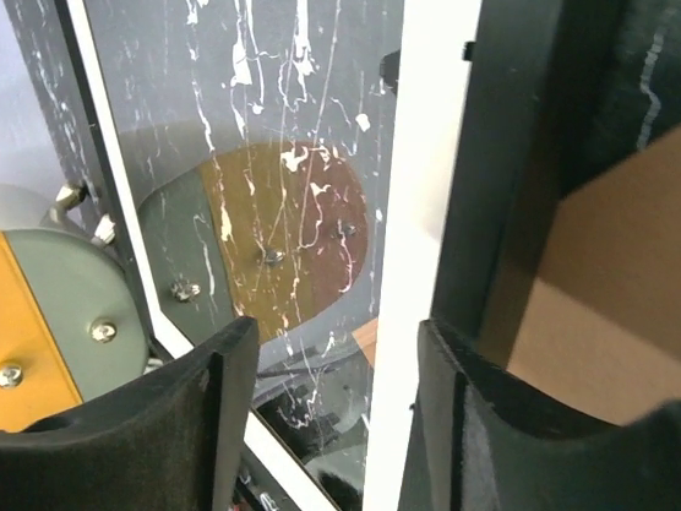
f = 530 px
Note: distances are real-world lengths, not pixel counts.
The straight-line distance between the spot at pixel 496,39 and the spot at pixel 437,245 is 5.8 cm.
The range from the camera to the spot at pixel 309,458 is 37.7 cm.
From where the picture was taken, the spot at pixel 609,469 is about 4.1 cm away.
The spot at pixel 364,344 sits 25.0 cm from the camera.
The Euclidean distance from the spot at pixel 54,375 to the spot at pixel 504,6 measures 48.5 cm.
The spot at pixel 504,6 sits 10.4 cm from the camera.
